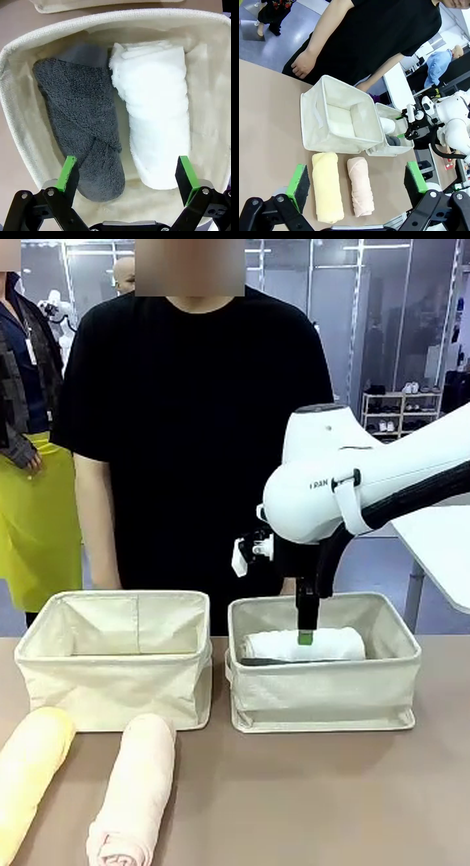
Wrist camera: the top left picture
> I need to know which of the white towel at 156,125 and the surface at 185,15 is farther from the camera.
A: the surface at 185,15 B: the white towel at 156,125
B
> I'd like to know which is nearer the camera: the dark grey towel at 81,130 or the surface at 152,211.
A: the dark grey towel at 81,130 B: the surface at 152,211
A
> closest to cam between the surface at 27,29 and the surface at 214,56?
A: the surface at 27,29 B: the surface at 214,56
B
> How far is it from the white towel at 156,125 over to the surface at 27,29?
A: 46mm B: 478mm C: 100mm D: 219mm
D
